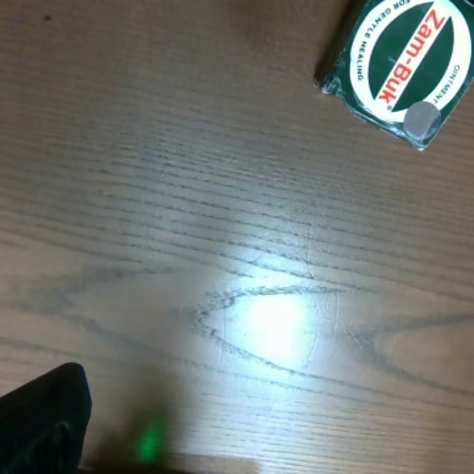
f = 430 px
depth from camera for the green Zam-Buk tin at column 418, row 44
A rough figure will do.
19 cm from the camera.
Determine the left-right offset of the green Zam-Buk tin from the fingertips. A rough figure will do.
Roughly 6 cm right.
